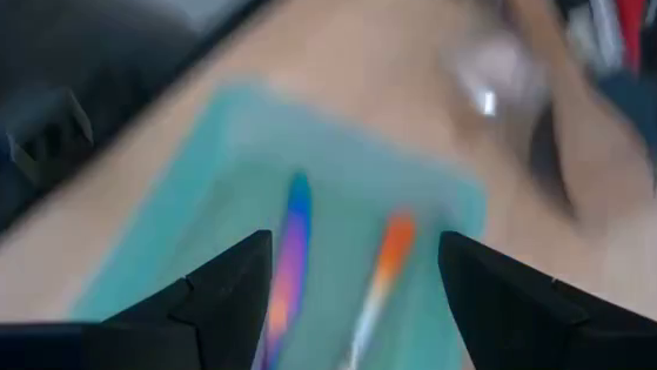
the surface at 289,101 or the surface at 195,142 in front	The surface at 195,142
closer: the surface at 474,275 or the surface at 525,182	The surface at 474,275
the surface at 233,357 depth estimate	7 centimetres
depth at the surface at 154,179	27 centimetres
